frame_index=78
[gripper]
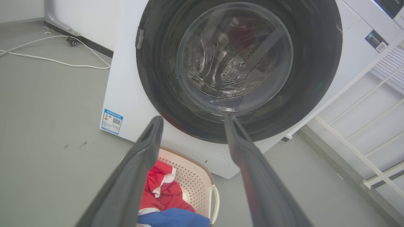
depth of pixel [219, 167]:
0.674 meters
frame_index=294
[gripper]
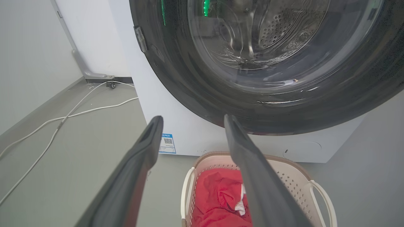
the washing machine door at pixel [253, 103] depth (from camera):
0.355 meters
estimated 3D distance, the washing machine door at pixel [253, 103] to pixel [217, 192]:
0.251 meters
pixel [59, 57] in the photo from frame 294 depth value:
0.873 meters
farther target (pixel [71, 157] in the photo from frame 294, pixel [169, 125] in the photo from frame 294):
pixel [71, 157] in the photo from frame 294
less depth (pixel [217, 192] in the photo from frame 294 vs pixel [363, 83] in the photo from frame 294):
pixel [363, 83] in the photo from frame 294
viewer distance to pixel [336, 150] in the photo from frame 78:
1.641 meters
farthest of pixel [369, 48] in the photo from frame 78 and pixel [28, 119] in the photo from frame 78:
pixel [28, 119] in the photo from frame 78
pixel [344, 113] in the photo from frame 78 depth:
1.490 meters
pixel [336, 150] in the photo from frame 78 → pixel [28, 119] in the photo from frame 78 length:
2.426 meters
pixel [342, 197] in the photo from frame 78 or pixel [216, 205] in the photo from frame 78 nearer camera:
pixel [216, 205] in the photo from frame 78
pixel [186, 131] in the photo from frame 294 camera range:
0.482 meters
